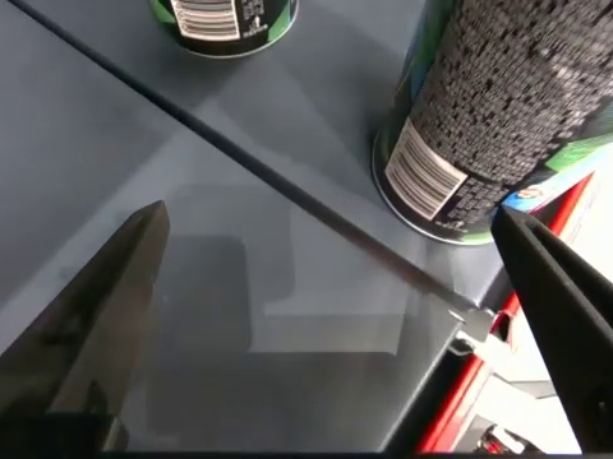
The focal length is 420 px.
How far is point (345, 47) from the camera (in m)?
0.192
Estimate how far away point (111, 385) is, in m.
0.086
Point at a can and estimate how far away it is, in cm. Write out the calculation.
Position in the image: (219, 27)
Edges: (166, 29), (289, 29)
Apparent size = 289 - 166 = 123 px
Physical size ~ 5.4 cm
Distance from the camera = focal length * physical size / apparent size = 420 * 5.4 / 123 = 18.4 cm
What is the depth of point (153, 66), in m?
0.187
